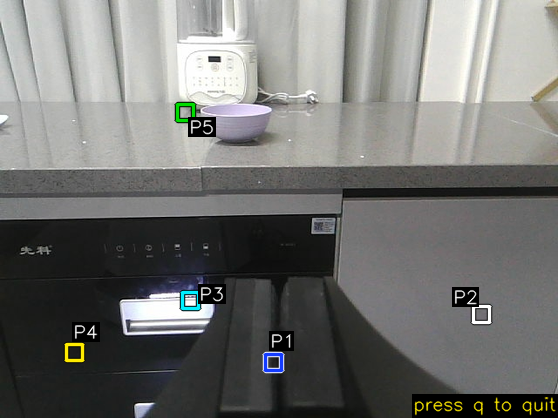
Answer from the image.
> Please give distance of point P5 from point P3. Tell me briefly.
Best guess: 0.520 meters.
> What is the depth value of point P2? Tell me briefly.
Depth: 0.812 meters.
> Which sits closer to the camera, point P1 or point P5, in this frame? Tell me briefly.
Closer: point P1
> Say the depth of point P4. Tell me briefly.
The camera is 0.792 meters from point P4.
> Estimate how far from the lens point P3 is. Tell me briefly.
Estimated at 0.769 meters.
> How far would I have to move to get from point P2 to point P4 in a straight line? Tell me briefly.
It's about 0.752 meters.
